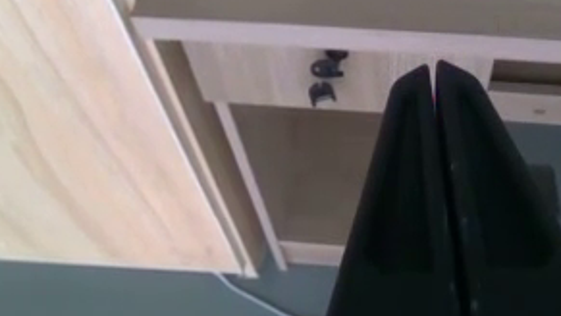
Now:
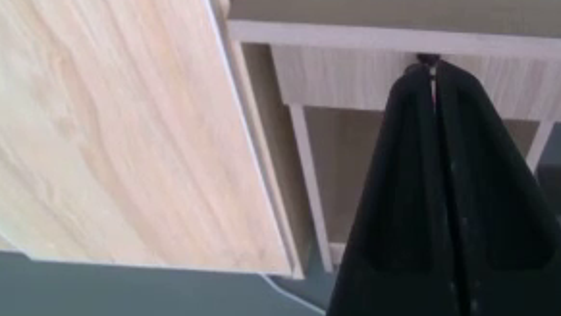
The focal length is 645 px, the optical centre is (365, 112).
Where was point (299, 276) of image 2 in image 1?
[252, 274]
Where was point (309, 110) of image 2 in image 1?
[235, 108]
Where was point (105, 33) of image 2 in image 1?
[15, 31]
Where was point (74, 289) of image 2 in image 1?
[28, 288]
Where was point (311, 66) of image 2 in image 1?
[225, 63]
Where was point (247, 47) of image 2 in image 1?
[160, 44]
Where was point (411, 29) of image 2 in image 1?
[318, 26]
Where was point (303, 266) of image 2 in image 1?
[256, 265]
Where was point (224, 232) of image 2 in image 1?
[167, 230]
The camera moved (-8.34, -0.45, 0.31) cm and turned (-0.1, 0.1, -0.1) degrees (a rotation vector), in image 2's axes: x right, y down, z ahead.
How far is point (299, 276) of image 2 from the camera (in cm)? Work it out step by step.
In image 1: (252, 274)
Lens distortion: small
With the camera's turn undone = (252, 274) rotated by (0.1, -0.1, 0.1) degrees = (251, 273)
Disparity in x = 251 - 299 = -48 px
Pixels from centre = 251 - 365 = -114 px
Depth = (focal length · move right - pixels from centre · move ahead) / disparity = (645 · (-8.34) - (-114) · 0.31) / (-48) = (-5379.3 - (-35.34)) / (-48) = -5343.96 / (-48) = 111.3 cm
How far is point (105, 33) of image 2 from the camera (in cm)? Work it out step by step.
In image 1: (15, 31)
Lens distortion: small
With the camera's turn undone = (15, 31) rotated by (0.1, -0.1, 0.1) degrees = (14, 29)
Disparity in x = 14 - 105 = -91 px
Pixels from centre = 14 - 365 = -351 px
Depth = (focal length · move right - pixels from centre · move ahead) / disparity = (645 · (-8.34) - (-351) · 0.31) / (-91) = (-5379.3 - (-108.81)) / (-91) = -5270.49 / (-91) = 57.9 cm
